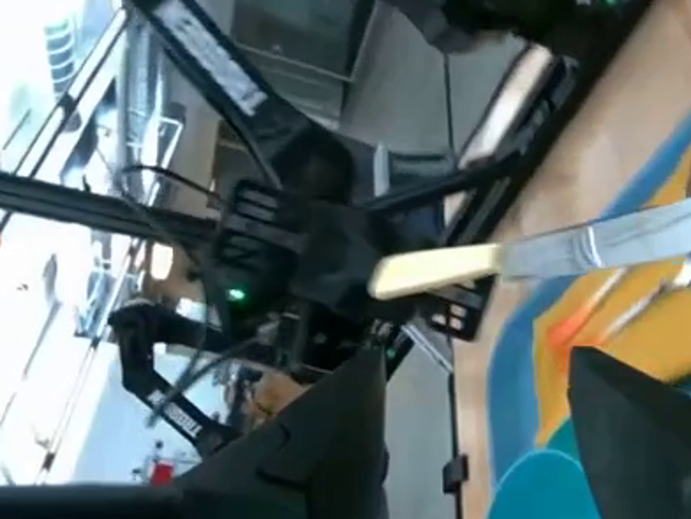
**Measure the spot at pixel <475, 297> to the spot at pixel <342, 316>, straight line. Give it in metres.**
distance from the spot at pixel <475, 297> to the spot at pixel <342, 316> is roughly 0.089 metres

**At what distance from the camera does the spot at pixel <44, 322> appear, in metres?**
From where the picture was taken, the spot at pixel <44, 322> is about 3.390 metres away.

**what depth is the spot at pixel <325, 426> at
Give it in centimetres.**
The spot at pixel <325, 426> appears at a camera distance of 7.3 centimetres.

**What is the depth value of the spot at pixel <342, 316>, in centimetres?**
The spot at pixel <342, 316> appears at a camera distance of 37.9 centimetres.

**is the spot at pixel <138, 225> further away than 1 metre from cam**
No.

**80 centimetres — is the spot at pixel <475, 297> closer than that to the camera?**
Yes.

